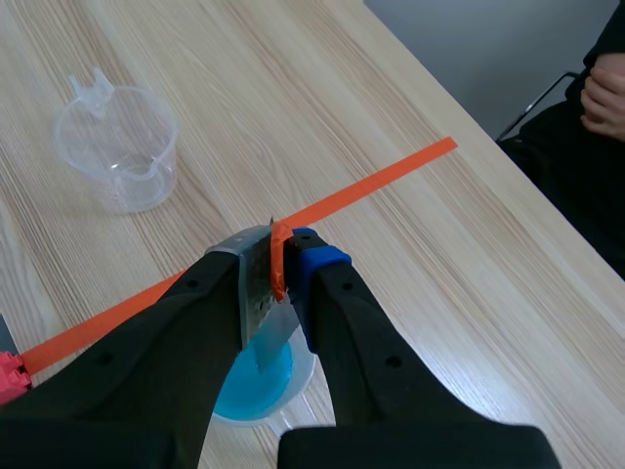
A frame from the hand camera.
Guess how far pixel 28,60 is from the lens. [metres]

0.423 m

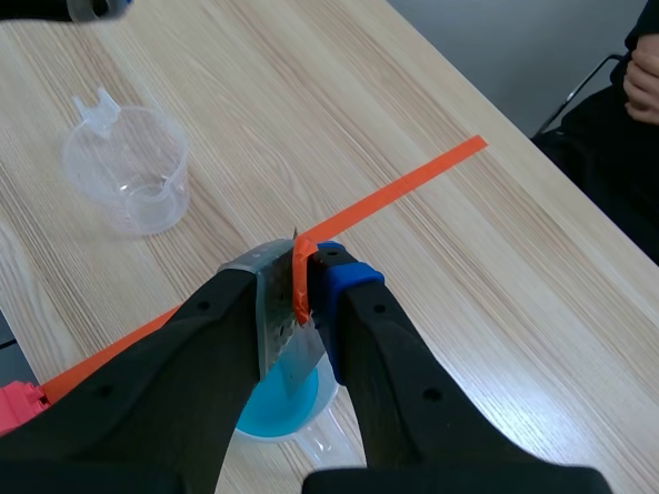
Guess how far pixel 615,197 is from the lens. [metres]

0.719 m

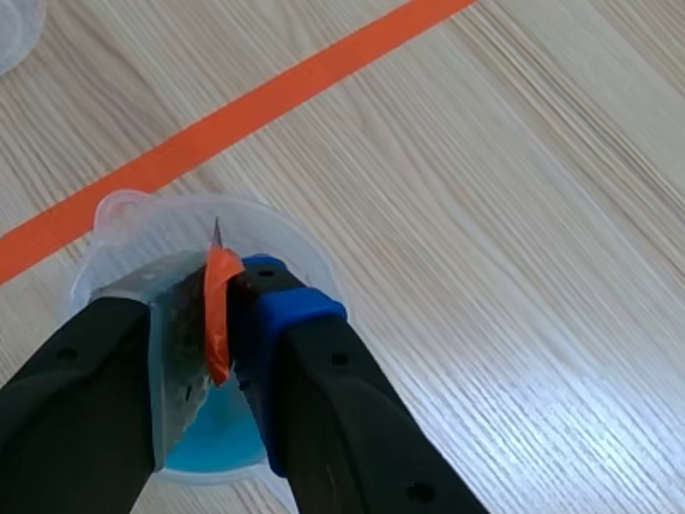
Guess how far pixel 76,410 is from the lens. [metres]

0.078 m

